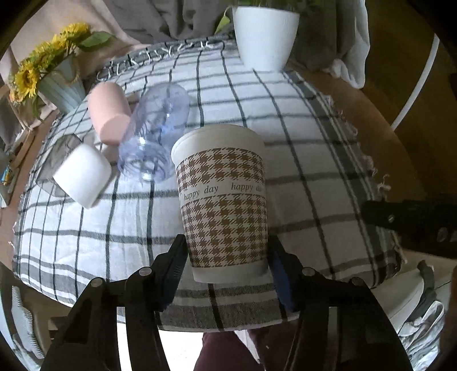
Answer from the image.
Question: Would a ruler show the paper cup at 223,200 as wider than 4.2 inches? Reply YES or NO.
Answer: NO.

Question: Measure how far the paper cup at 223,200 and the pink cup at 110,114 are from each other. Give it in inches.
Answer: approx 8.4 inches

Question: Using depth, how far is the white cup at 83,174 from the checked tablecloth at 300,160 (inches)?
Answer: They're about 10.1 inches apart.

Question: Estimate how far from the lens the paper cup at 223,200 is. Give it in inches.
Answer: Roughly 3.8 inches from the viewpoint.

